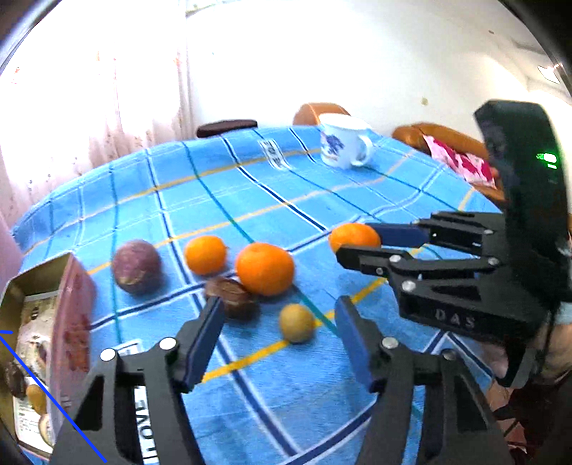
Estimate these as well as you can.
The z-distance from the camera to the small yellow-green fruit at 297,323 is 138 mm.
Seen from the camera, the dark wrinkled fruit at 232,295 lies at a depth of 147 mm.
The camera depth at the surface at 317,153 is 447 mm.
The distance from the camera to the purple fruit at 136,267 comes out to 148 mm.
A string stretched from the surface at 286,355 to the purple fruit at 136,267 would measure 134 mm.
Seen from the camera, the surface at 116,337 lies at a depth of 132 mm.
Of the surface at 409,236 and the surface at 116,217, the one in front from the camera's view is the surface at 409,236.
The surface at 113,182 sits 298 mm from the camera.
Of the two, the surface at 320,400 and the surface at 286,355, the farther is the surface at 286,355.
